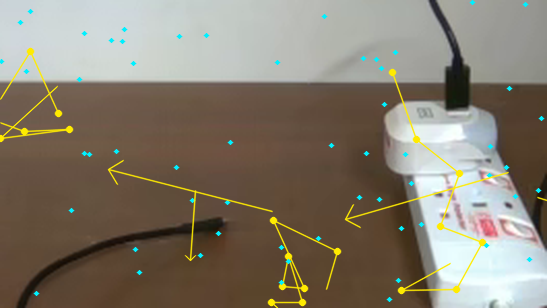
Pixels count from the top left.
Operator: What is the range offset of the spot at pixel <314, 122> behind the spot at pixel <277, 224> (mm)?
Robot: The extra depth of the spot at pixel <314, 122> over the spot at pixel <277, 224> is 122mm.
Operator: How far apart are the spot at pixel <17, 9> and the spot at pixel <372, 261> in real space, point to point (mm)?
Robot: The spot at pixel <372, 261> lies at a distance from the spot at pixel <17, 9> of about 408mm.
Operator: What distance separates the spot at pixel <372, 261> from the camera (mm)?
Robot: The distance from the camera to the spot at pixel <372, 261> is 391mm.
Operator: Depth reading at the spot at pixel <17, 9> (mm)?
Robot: The depth of the spot at pixel <17, 9> is 604mm.
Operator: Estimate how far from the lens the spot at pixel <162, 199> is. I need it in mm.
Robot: In camera coordinates, the spot at pixel <162, 199> has a depth of 451mm.
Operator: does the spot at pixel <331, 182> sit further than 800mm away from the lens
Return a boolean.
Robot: false
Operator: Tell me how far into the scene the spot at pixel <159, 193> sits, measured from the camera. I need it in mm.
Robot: The spot at pixel <159, 193> appears at a camera distance of 459mm.
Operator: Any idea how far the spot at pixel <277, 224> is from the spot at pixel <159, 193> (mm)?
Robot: The spot at pixel <277, 224> and the spot at pixel <159, 193> are 89mm apart.
